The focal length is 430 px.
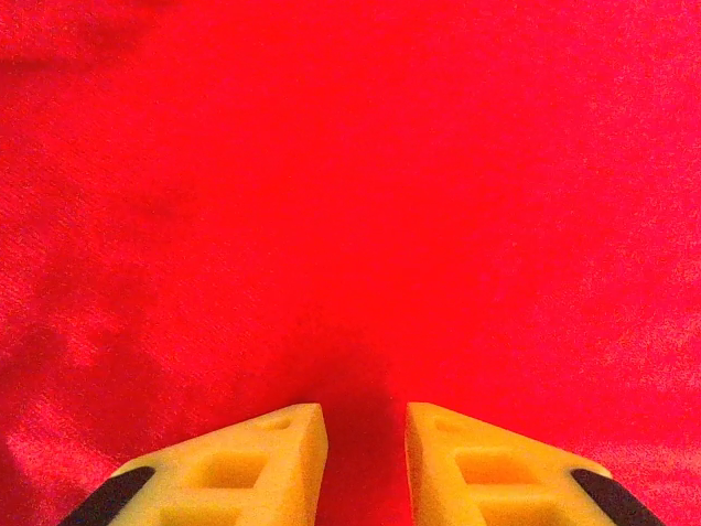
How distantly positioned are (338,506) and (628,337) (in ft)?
0.258

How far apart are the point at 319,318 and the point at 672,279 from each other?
8.7cm

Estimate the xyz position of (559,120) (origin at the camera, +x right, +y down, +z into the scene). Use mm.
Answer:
(47, -32, 96)

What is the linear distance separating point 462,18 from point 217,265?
71 millimetres

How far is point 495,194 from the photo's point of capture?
96 mm

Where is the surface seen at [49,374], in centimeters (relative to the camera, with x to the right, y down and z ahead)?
(-5.5, 2.0, 7.8)

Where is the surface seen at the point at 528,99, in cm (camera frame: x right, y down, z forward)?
(3.9, -3.6, 9.4)

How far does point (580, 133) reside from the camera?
0.097 meters

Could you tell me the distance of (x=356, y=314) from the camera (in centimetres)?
9.2

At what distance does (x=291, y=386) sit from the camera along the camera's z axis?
8.9 cm

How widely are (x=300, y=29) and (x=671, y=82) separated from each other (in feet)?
0.278

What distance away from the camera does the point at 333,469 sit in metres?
0.093

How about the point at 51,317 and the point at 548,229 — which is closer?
the point at 51,317

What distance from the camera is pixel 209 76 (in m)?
0.084

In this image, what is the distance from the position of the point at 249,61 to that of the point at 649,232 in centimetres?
10.0

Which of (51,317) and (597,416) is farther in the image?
(597,416)

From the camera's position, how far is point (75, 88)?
7.9 cm

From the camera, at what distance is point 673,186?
4.03 inches

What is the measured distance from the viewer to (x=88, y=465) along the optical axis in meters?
0.079

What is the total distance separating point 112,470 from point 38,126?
0.064 m
